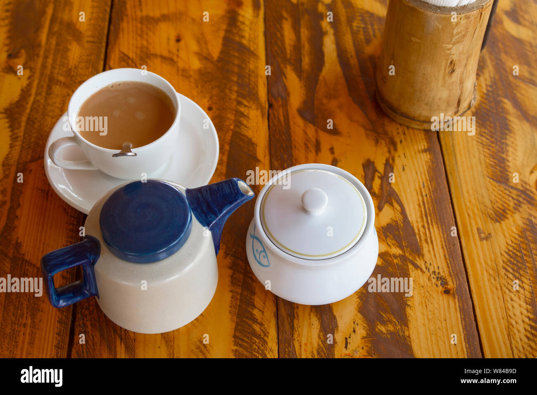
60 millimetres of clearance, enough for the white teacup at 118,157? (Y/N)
N
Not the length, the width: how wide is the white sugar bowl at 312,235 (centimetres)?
10.9 centimetres
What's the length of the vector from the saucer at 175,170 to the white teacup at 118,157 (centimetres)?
6.7 centimetres
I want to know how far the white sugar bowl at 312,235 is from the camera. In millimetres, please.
585 millimetres
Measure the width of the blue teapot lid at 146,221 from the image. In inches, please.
2.6 inches
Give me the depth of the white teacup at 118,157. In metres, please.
0.634 metres
